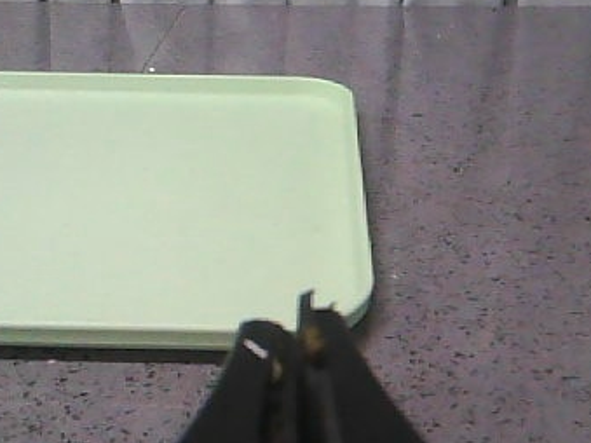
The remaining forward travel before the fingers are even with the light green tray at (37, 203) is 24.6 cm.
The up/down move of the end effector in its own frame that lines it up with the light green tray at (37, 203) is 8.4 cm down.
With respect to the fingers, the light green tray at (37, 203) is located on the left.
